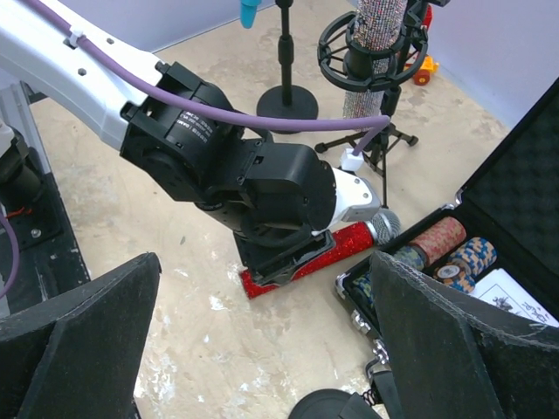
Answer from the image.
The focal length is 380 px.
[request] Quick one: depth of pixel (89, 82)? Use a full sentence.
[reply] Measured from the camera, pixel (89, 82) is 25 cm away.
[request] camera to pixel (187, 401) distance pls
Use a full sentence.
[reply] Seen from the camera, pixel (187, 401) lies at a depth of 45 cm.
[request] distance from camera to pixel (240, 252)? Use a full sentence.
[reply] Along the camera's viewing axis, pixel (240, 252) is 43 cm out.
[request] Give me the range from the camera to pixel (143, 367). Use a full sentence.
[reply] Along the camera's viewing axis, pixel (143, 367) is 47 cm out.
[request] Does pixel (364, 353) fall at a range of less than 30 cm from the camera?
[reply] No
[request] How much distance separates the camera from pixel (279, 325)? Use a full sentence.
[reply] From the viewpoint of this photo, pixel (279, 325) is 49 cm away.
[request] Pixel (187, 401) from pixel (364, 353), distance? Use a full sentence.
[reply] Pixel (364, 353) lies at a distance from pixel (187, 401) of about 22 cm.
